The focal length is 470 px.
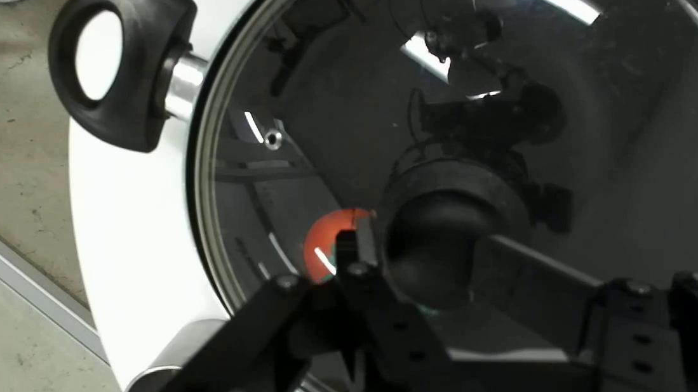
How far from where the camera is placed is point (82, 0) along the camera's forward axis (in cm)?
19.3

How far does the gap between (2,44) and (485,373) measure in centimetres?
138.5

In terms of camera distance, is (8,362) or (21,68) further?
(8,362)

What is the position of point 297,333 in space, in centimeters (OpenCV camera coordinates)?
(-1.2, 3.3, 11.2)

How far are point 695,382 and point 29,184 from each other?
1.439 meters

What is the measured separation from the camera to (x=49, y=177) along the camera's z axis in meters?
1.196

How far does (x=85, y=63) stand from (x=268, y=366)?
1.048ft

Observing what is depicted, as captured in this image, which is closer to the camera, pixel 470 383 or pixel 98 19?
pixel 470 383

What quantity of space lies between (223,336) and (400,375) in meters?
0.039

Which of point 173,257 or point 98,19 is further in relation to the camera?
point 173,257

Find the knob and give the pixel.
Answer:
(436, 244)

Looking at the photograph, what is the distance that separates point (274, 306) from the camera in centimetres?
10.9

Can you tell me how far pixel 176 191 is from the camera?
35.1cm

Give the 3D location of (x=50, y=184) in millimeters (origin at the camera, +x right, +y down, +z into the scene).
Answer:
(-780, -31, 1203)

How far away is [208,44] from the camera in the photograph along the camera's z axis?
316mm

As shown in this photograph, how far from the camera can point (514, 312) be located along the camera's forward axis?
139 millimetres

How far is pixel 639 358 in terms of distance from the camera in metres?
0.089

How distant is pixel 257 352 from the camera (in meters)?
0.094
